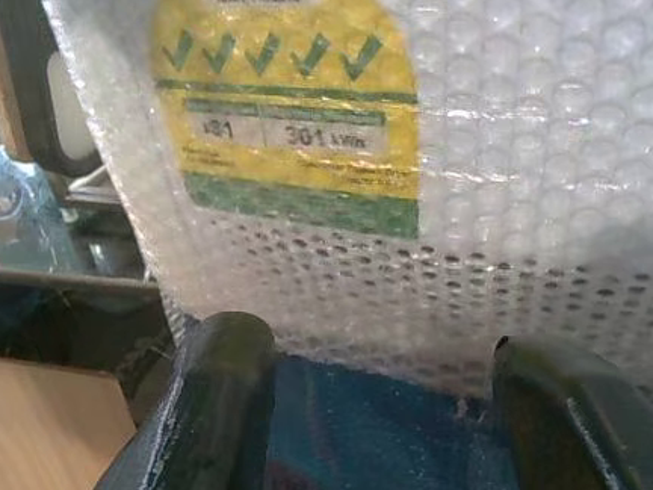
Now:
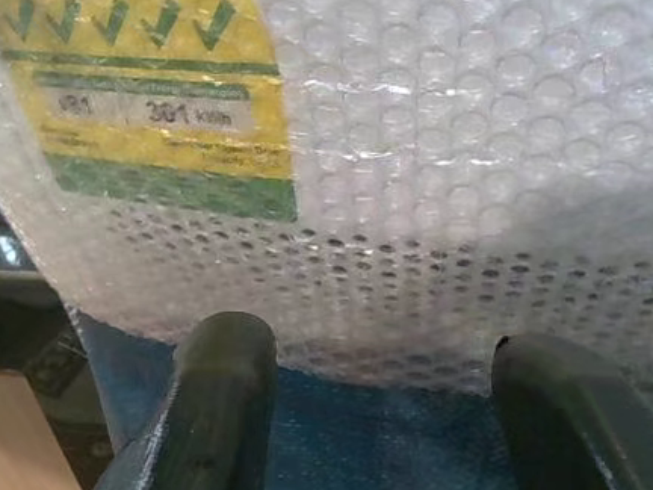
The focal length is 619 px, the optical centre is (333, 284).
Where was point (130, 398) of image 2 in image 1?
hidden
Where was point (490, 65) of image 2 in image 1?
[625, 97]
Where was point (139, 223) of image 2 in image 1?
[265, 237]
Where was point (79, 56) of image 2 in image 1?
[229, 85]
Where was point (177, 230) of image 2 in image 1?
[300, 244]
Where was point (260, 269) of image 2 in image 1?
[376, 283]
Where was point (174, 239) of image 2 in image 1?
[296, 253]
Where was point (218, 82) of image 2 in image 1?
[358, 109]
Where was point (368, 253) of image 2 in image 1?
[485, 270]
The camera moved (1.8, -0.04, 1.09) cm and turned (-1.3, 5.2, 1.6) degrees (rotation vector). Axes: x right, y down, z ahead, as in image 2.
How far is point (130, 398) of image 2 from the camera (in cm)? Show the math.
Same point in image 1: hidden, so can't triangulate
Depth ≈ 27.2 cm
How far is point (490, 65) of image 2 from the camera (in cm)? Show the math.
Same point in image 1: (625, 97)
Lens distortion: small
Without the rotation = (625, 97) rotated by (1.3, -5.2, -1.6) degrees = (555, 82)
Shift in x = 555 - 490 = 65 px
Pixels from centre = 555 - 333 = 222 px
Depth = (focal length × move right - pixels from centre × move ahead) / shift = (619 × 1.8 - 222 × 1.09) / 65 = (1114.2 - 241.98) / 65 = 872.22 / 65 = 13.4 cm
